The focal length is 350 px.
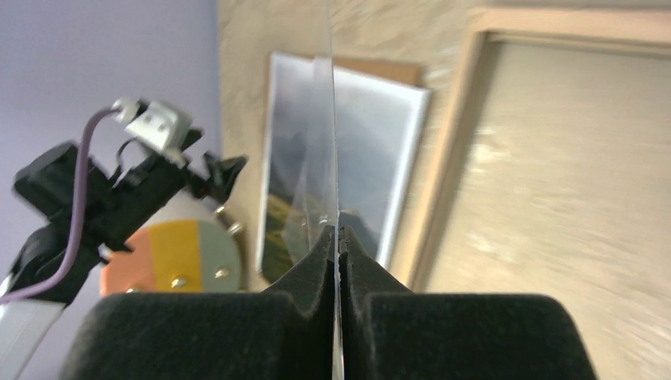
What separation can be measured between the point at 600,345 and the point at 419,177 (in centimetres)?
18.5

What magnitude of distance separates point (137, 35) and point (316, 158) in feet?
1.56

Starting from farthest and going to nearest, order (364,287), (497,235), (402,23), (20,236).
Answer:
1. (20,236)
2. (402,23)
3. (497,235)
4. (364,287)

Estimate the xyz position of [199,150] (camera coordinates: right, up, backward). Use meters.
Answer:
(-0.328, 0.103, -0.786)

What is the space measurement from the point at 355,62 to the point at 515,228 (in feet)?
0.77

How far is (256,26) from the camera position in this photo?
536mm

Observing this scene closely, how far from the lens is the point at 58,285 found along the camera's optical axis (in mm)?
361

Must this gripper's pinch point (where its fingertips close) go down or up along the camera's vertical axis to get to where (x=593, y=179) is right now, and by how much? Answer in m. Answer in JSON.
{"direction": "up", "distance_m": 0.026}

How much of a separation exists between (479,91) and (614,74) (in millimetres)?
88

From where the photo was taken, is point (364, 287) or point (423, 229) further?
point (423, 229)

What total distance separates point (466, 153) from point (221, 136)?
1.840 ft

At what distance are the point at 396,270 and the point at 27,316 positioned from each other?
393 mm

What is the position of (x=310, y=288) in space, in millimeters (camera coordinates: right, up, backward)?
(-7, -21, -79)

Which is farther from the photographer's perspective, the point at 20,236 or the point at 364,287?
the point at 20,236

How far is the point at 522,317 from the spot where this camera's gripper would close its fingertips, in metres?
0.12

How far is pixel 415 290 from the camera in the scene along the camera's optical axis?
0.35 meters

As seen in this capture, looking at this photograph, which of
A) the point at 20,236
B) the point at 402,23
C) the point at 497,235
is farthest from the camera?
the point at 20,236

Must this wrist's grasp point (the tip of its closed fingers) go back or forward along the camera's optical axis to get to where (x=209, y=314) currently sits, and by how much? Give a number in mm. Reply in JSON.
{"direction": "back", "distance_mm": 117}

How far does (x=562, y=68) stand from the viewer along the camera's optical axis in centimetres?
22.4

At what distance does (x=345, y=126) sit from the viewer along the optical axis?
400mm

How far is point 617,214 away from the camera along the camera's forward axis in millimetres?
212

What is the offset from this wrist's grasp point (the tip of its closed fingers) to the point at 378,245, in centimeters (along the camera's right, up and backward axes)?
(4.2, -4.0, -23.4)

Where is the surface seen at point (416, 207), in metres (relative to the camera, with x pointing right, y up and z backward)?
(0.073, -0.012, -0.336)

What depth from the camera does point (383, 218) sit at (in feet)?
1.22

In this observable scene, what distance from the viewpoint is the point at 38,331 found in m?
0.37

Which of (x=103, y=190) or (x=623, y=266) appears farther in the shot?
(x=103, y=190)

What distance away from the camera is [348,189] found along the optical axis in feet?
1.35
